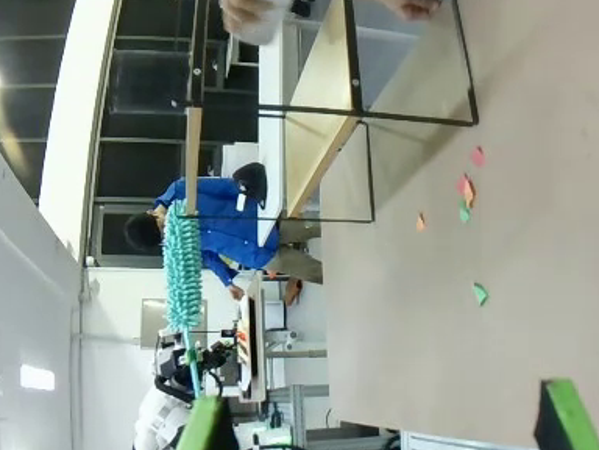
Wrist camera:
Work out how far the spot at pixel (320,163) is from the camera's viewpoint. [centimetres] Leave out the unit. 76.1
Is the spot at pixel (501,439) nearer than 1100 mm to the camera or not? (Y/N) Y
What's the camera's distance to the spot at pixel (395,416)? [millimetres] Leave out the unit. 892
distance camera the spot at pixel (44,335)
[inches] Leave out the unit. 172.9
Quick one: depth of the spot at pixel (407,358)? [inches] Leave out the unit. 33.5
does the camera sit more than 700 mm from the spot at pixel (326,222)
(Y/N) Y
